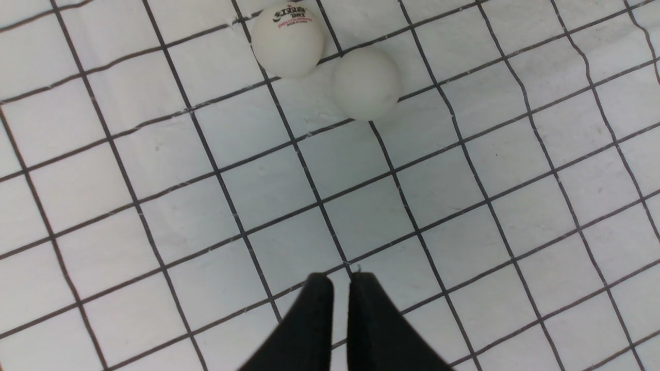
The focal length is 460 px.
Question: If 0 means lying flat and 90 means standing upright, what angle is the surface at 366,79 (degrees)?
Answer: 20

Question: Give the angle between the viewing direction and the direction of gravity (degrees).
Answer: 9

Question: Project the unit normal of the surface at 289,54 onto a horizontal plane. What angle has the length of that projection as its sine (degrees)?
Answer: 60

